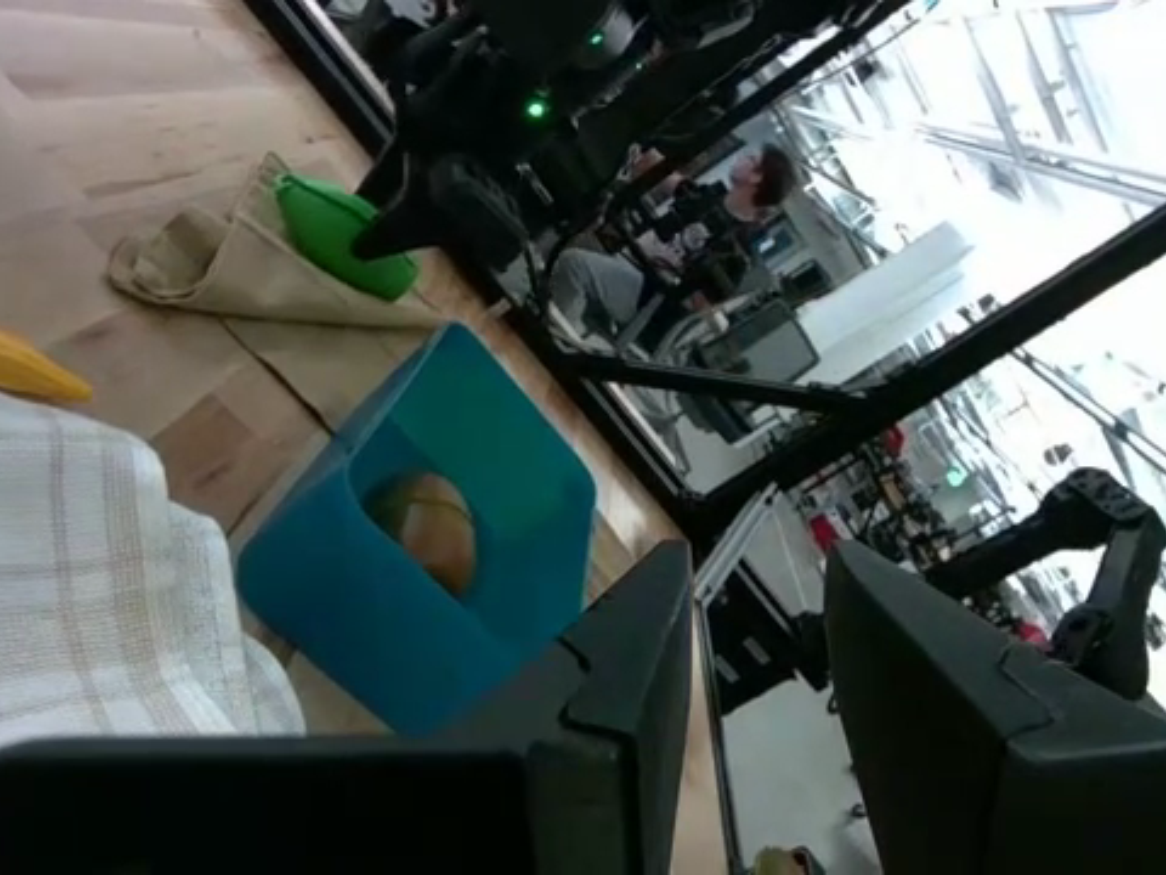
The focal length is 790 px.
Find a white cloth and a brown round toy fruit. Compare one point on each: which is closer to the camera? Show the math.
White cloth: at (81, 642), depth ≈ 19.8 cm
Brown round toy fruit: at (421, 514), depth ≈ 33.0 cm
Comparison: 19.8 < 33.0
Closer: white cloth
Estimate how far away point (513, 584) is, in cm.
40.1
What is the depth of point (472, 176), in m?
0.411
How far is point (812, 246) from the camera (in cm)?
428.4
